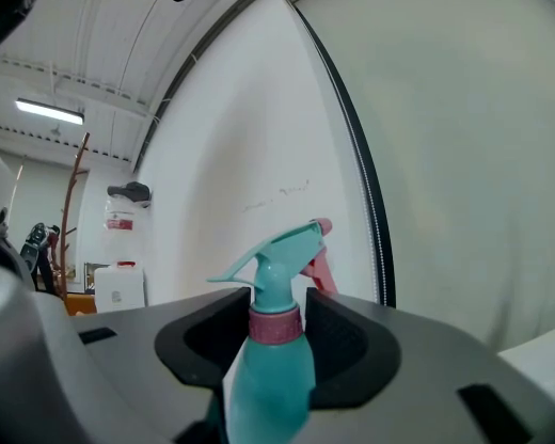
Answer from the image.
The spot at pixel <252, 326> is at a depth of 8.9 centimeters.
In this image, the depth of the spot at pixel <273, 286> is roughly 8.4 centimeters.
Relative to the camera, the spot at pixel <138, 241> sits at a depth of 79.8 centimeters.
